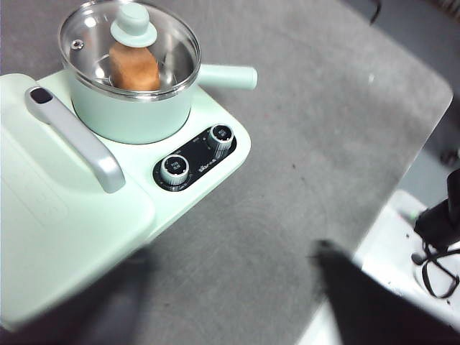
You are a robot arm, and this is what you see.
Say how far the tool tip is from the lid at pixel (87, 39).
352 mm
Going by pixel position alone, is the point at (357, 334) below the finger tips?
yes
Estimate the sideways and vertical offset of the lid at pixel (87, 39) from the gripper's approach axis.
left 170 mm; up 82 mm
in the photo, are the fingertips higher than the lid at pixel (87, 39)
no
